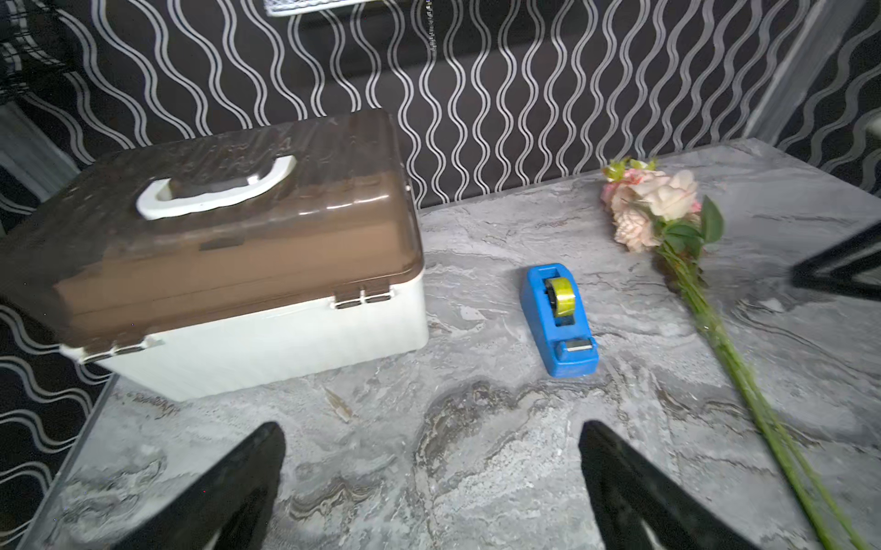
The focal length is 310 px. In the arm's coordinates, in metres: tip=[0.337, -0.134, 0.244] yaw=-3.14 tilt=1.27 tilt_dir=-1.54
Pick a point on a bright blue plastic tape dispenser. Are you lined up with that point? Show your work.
Bright blue plastic tape dispenser: at (552, 304)
Spot straight below the gripper: (457, 538)
Error right in the image ≈ 0.119 m
Error up in the image ≈ 0.185 m
Image right, in the arm's axes = (cos(yaw), sin(yaw)) = (cos(-3.14), sin(-3.14)) = (-1.000, -0.002)
Image up, in the arm's axes = (-sin(yaw), cos(yaw)) = (0.002, -1.000)
Move = error right * image right + error up * image up = 0.119 * (-1.000, -0.002) + 0.185 * (0.002, -1.000) = (-0.119, -0.185) m
Target = tip + move = (0.337, -0.134) + (-0.119, -0.185) = (0.218, -0.319) m
Distance to move = sqrt((-0.119)^2 + (-0.185)^2) = 0.220 m
Lined up (within 0.02 m)? 0.220 >= 0.02, so no
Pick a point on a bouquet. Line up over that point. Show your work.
Bouquet: at (662, 218)
Spot straight below the gripper: (457, 538)
Error right in the image ≈ 0.290 m
Error up in the image ≈ 0.296 m
Image right, in the arm's axes = (cos(yaw), sin(yaw)) = (cos(-3.14), sin(-3.14)) = (-1.000, -0.002)
Image up, in the arm's axes = (-sin(yaw), cos(yaw)) = (0.002, -1.000)
Move = error right * image right + error up * image up = 0.290 * (-1.000, -0.002) + 0.296 * (0.002, -1.000) = (-0.289, -0.297) m
Target = tip + move = (0.337, -0.134) + (-0.289, -0.297) = (0.048, -0.431) m
Distance to move = sqrt((-0.289)^2 + (-0.297)^2) = 0.414 m
Lined up to begin with (within 0.02 m)? 0.414 >= 0.02, so no
